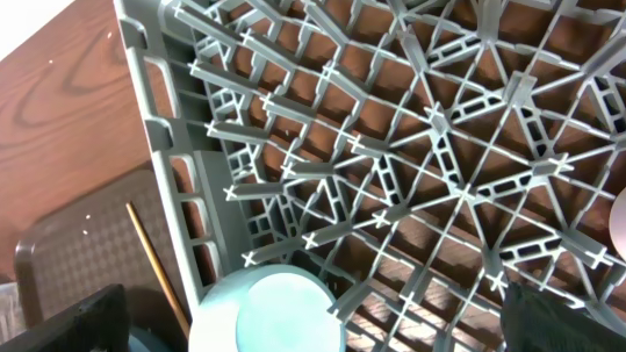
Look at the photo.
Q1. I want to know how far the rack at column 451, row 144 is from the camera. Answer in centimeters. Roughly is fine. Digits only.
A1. 30

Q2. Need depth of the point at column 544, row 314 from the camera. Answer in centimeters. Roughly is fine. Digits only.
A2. 8

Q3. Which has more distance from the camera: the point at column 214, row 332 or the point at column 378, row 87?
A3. point at column 378, row 87

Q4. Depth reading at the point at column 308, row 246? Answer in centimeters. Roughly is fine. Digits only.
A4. 26

